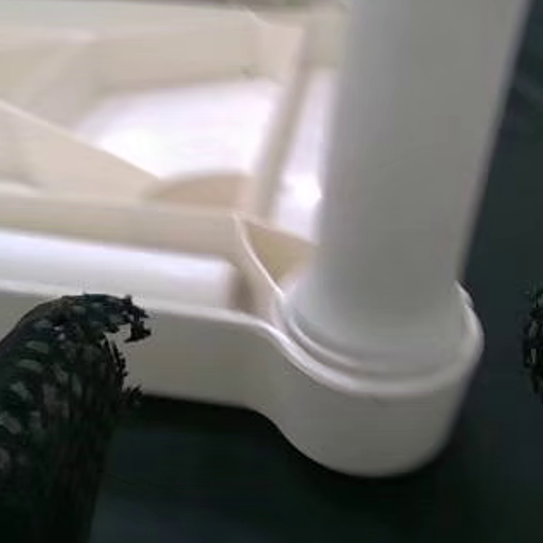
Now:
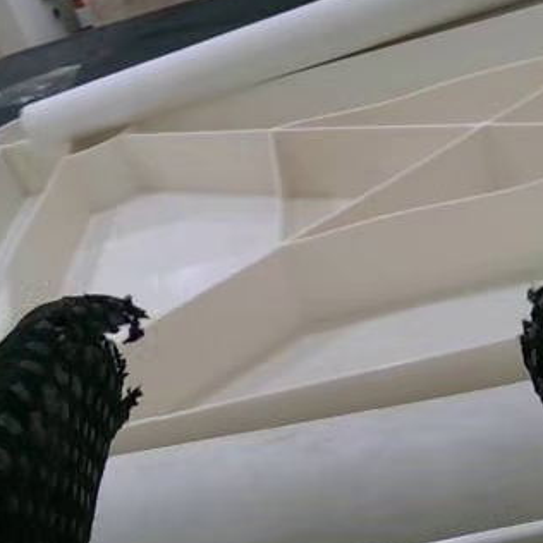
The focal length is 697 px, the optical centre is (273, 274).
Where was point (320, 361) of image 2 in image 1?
out of view
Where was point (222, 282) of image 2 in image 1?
out of view
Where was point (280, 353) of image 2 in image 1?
out of view
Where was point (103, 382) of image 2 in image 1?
on the gripper
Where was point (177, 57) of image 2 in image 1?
out of view
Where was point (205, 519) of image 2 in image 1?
out of view
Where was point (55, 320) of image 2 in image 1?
on the gripper
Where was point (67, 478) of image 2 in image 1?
on the gripper
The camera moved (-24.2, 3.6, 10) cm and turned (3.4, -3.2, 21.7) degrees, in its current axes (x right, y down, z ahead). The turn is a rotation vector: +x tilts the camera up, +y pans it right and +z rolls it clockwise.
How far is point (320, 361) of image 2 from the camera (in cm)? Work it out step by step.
Match in image 1: out of view, so can't triangulate
Depth by eye: about 20.7 cm
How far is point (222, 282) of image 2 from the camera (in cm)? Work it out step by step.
Match in image 1: out of view, so can't triangulate
Depth by eye: about 21.2 cm
